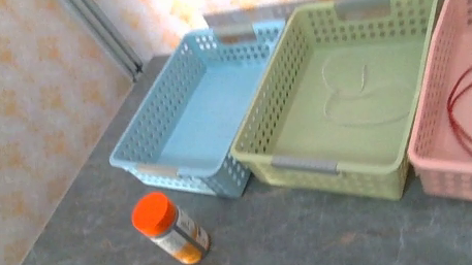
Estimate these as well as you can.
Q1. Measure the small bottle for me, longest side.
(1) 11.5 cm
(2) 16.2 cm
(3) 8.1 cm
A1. (1) 11.5 cm

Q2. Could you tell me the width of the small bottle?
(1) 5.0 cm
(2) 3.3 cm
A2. (1) 5.0 cm

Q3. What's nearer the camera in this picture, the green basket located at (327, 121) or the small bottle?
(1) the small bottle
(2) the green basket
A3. (1) the small bottle

